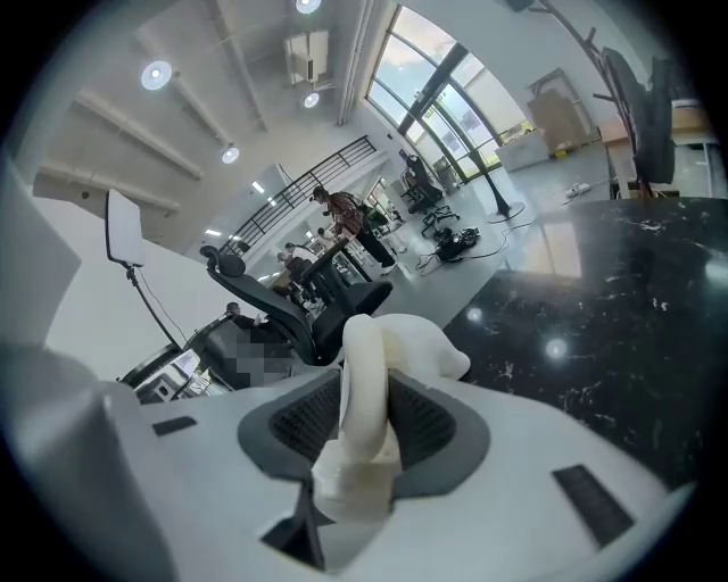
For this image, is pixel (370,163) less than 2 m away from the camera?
no

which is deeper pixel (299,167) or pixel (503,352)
pixel (299,167)

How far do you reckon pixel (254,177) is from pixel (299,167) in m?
1.39

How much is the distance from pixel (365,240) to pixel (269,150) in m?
4.60

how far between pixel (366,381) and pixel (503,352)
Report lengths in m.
0.12

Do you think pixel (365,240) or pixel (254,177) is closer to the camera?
pixel (365,240)

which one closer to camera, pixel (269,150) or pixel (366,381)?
pixel (366,381)

